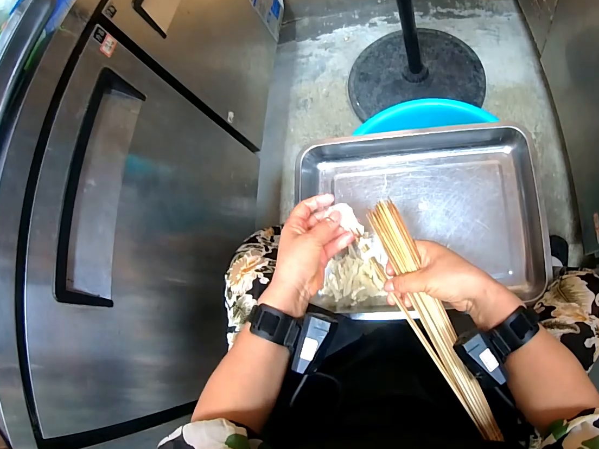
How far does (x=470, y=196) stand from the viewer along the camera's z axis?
481 millimetres

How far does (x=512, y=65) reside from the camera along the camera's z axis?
83.6 cm

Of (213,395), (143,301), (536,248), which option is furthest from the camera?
(143,301)

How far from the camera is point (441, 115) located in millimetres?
510

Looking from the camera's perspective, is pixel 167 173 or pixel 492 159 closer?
pixel 492 159

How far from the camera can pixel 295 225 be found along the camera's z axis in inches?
16.10

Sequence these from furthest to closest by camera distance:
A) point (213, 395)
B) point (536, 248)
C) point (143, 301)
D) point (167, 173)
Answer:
point (167, 173), point (143, 301), point (536, 248), point (213, 395)

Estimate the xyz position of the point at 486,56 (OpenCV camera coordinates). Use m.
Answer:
(0.593, -0.559, 0.870)

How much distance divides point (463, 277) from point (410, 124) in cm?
31.6

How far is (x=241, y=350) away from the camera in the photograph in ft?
1.134

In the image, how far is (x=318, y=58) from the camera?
107.3 cm

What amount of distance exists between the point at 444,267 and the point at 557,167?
70.3cm

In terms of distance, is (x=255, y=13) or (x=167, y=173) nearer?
(x=167, y=173)

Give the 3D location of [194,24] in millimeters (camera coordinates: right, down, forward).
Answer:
(-230, -381, 553)

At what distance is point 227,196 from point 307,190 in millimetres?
216

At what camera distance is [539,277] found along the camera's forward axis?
38.7 centimetres

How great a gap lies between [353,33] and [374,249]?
974 millimetres

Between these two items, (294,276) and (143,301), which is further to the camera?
(143,301)

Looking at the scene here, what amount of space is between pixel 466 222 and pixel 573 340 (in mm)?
259

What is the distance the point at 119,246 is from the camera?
434mm

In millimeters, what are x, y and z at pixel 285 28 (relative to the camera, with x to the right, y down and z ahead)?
(-87, -727, 1106)

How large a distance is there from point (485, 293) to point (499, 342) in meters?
0.057

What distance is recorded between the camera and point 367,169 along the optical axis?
0.556 metres
